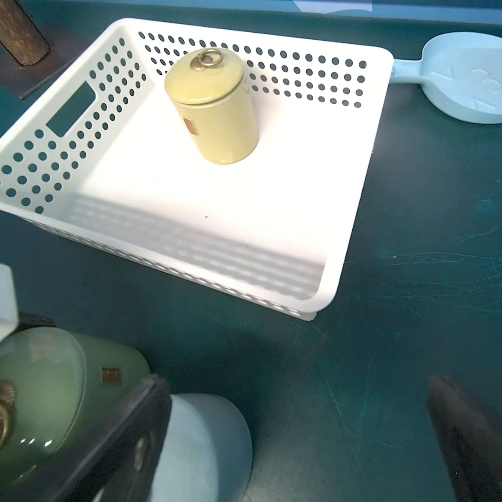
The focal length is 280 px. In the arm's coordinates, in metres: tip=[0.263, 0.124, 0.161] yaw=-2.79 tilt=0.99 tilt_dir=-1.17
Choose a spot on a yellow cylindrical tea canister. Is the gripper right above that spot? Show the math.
Yellow cylindrical tea canister: pixel (213, 109)
Going straight down, the gripper lands at: (309, 408)
Error right in the picture ≈ -0.084 m
Error up in the picture ≈ 0.234 m
Picture right, in the arm's axes = (cos(yaw), sin(yaw)) = (cos(-2.79), sin(-2.79)) = (-0.939, -0.344)
Picture up, in the arm's axes = (-sin(yaw), cos(yaw)) = (0.344, -0.939)
Move = error right × picture right + error up × picture up = -0.084 × (-0.939, -0.344) + 0.234 × (0.344, -0.939) = (0.159, -0.191) m
Target = tip + move = (0.263, 0.124) + (0.159, -0.191) = (0.422, -0.067) m
Distance to move = √(0.159² + (-0.191)²) = 0.249 m
Lined up (within 0.02 m)? 0.249 ≥ 0.02, so no
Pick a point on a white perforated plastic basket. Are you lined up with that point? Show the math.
White perforated plastic basket: pixel (66, 143)
Going straight down, the gripper lands at: (309, 408)
Error right in the picture ≈ -0.264 m
Error up in the picture ≈ 0.239 m
Picture right, in the arm's axes = (cos(yaw), sin(yaw)) = (cos(-2.79), sin(-2.79)) = (-0.939, -0.344)
Picture up, in the arm's axes = (-sin(yaw), cos(yaw)) = (0.344, -0.939)
Move = error right × picture right + error up × picture up = -0.264 × (-0.939, -0.344) + 0.239 × (0.344, -0.939) = (0.330, -0.134) m
Target = tip + move = (0.263, 0.124) + (0.330, -0.134) = (0.593, -0.010) m
Distance to move = √(0.330² + (-0.134)²) = 0.356 m
Lined up (within 0.02 m)? 0.356 ≥ 0.02, so no
